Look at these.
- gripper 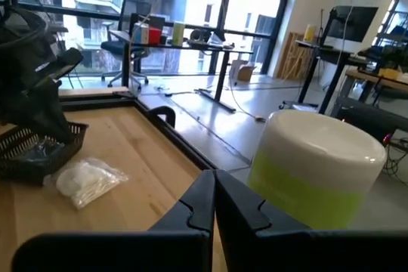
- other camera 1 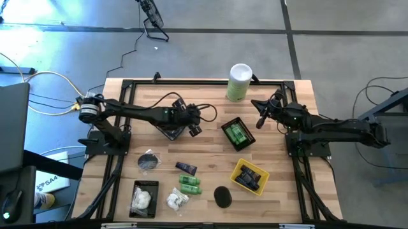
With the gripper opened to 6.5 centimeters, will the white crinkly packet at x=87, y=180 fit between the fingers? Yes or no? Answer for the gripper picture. no
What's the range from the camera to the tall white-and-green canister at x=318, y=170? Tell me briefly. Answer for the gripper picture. Along the camera's viewing axis, the tall white-and-green canister at x=318, y=170 is 19.2 centimeters out.
